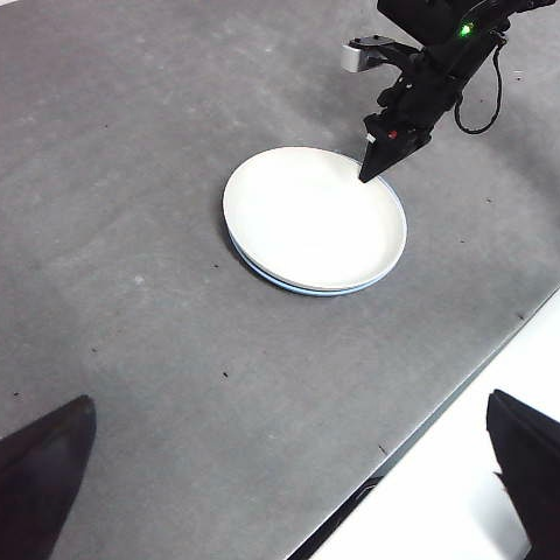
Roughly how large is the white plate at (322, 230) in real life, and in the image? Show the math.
Actual span ~ 20.2 cm
Edges: (223, 198), (405, 240)
Apparent span = sqrt((405 - 223)**2 + (240 - 198)**2) = 187 px
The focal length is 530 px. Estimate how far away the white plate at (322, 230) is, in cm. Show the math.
Depth = focal length * actual span / apparent span = 530 * 20.2 / 187 = 57.3 cm
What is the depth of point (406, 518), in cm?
45.0
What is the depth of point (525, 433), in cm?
10.2
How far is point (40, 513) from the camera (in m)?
0.100
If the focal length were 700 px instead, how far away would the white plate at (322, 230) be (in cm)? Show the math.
Depth = focal length * actual span / apparent span = 700 * 20.2 / 187 = 75.6 cm
